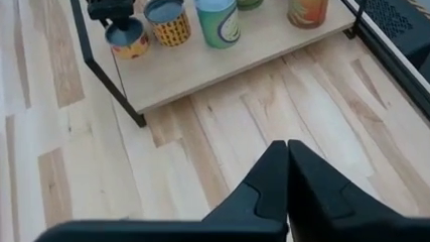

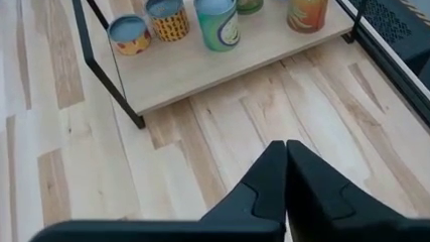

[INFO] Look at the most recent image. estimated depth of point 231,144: 0.52 metres
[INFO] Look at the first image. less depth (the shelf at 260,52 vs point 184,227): Point 184,227
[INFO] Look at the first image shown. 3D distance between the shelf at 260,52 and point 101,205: 0.33 metres
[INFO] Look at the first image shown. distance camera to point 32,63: 0.65 metres
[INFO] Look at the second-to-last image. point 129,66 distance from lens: 0.56 metres
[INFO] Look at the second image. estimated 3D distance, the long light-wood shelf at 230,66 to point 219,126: 0.10 metres
